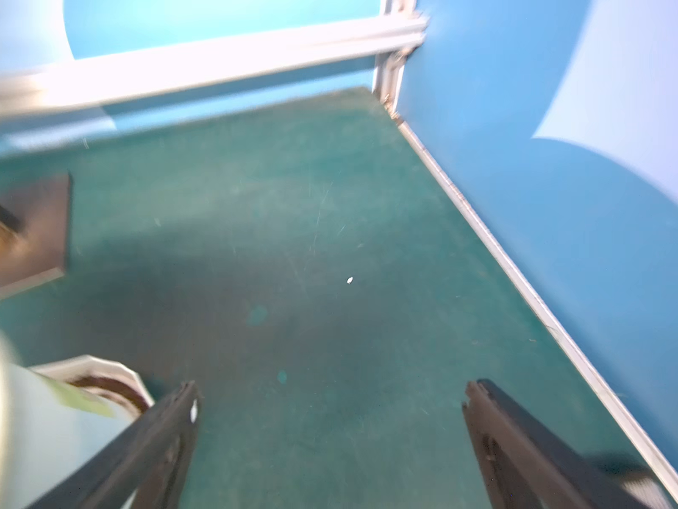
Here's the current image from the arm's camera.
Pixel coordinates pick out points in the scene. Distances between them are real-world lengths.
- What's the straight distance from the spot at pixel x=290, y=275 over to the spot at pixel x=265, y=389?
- Approx. 97 millimeters
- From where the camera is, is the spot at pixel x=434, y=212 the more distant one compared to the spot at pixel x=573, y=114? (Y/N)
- Y
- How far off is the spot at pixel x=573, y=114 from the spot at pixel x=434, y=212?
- Approx. 141 millimeters
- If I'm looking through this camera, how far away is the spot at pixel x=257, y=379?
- Approx. 233 millimeters
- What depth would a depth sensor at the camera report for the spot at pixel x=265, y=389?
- Approx. 230 millimeters
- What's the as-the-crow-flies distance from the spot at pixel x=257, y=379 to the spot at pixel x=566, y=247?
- Approx. 291 millimeters
